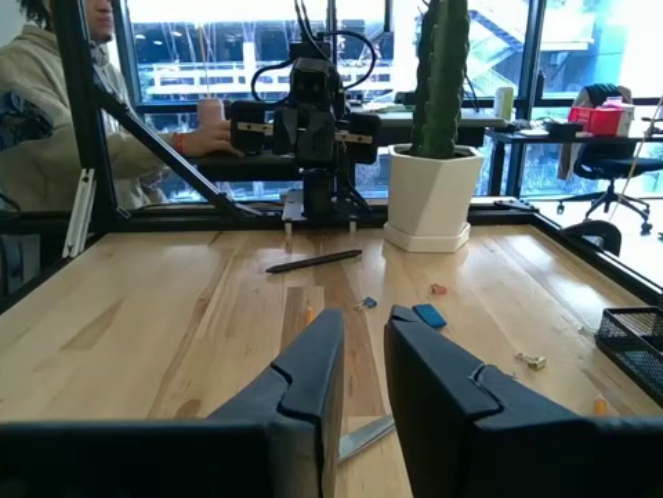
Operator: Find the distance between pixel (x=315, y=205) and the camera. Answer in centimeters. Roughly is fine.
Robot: 76 cm.
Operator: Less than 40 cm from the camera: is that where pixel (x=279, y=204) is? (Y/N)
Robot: N.
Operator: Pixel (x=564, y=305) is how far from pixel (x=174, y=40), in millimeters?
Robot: 3368 mm.
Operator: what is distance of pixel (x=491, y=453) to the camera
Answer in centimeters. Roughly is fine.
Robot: 5 cm.
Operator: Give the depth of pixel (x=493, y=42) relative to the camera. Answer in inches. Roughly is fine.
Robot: 129 in.
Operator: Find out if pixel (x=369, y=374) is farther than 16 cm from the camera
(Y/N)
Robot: Y.
